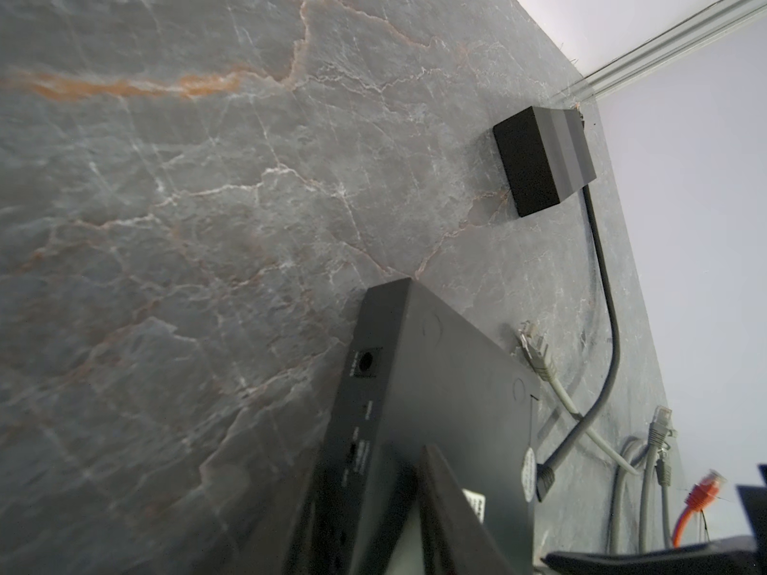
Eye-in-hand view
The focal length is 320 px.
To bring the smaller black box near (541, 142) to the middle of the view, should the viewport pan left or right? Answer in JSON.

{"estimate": "right"}

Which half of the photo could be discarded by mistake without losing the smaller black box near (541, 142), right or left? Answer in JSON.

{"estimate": "left"}

